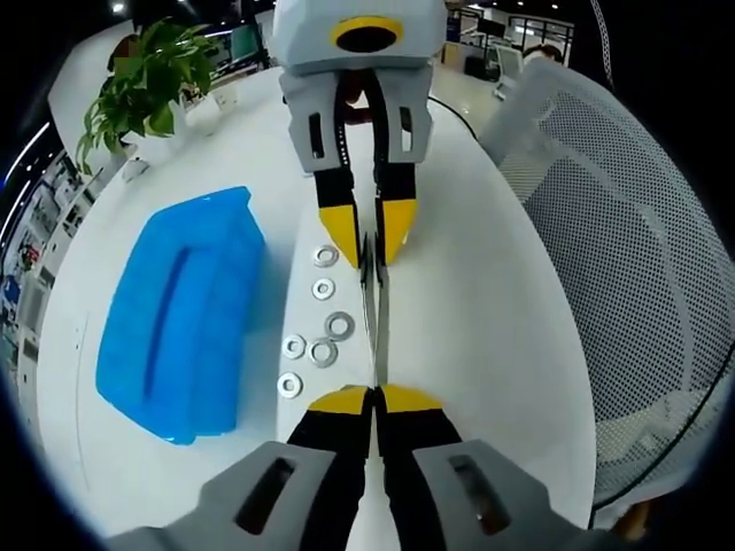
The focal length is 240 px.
Tell me the distance from the camera to the spot at pixel (218, 175). Answer in centimeters.
=> The camera is 26.3 centimetres from the spot at pixel (218, 175).
camera to the spot at pixel (387, 146) distance pls
Answer in centimeters.
=> That's 12.2 centimetres.
Distance from camera: which is greater, the spot at pixel (287, 328) or the spot at pixel (299, 220)?
=> The spot at pixel (299, 220) is further away.
closest to cam between the blue container at (173, 316) and the spot at pixel (508, 452)?
=> The closer one is the spot at pixel (508, 452).
Out of the tweezers at (376, 308) and the spot at pixel (298, 103), which one is the farther away?
=> The tweezers at (376, 308) are further.
Tell me how far into the scene the spot at pixel (507, 331) sits, measured from the camera. Answer in centimeters.
=> Roughly 13.8 centimetres.
